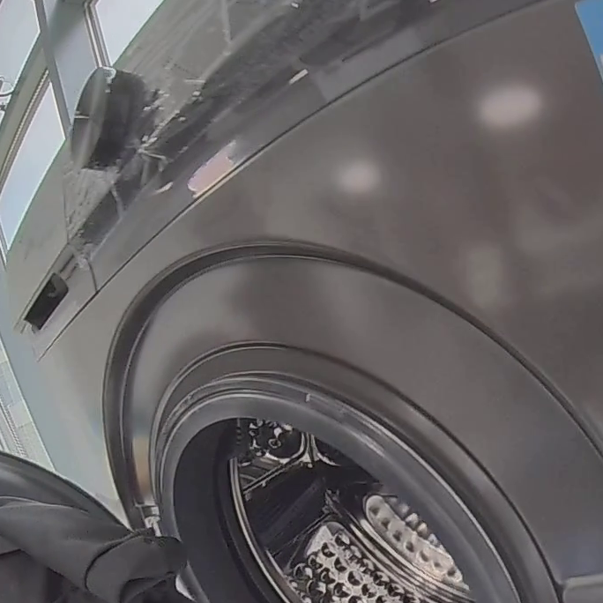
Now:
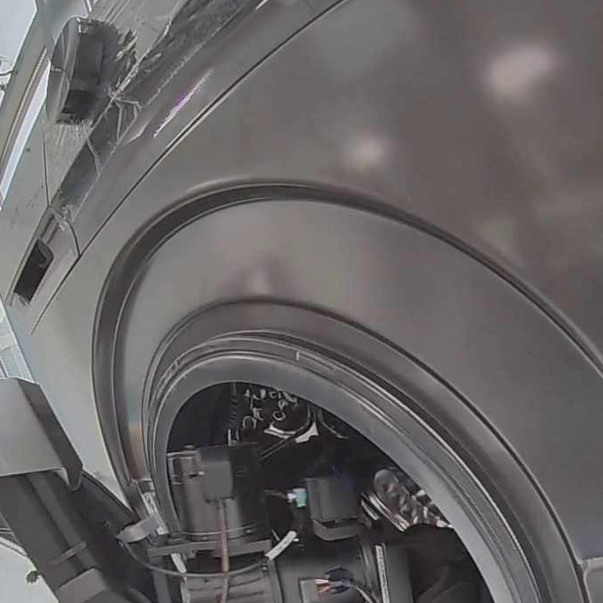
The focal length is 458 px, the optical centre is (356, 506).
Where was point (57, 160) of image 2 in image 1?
[79, 200]
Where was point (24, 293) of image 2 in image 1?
[34, 321]
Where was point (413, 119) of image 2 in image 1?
[416, 196]
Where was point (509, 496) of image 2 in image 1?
[495, 524]
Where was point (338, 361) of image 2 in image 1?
[342, 402]
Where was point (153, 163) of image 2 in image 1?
[174, 213]
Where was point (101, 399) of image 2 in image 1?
[109, 428]
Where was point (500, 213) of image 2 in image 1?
[488, 282]
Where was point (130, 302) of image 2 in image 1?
[143, 338]
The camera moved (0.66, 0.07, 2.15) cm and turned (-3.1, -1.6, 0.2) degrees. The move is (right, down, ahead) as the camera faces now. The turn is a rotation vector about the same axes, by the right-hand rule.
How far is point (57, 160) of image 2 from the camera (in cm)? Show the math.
Match in image 1: (79, 200)
Lens distortion: too large to triangulate
Estimated depth ≈ 20.4 cm
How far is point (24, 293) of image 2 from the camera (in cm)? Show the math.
Match in image 1: (34, 321)
Lens distortion: too large to triangulate
Estimated depth ≈ 33.4 cm
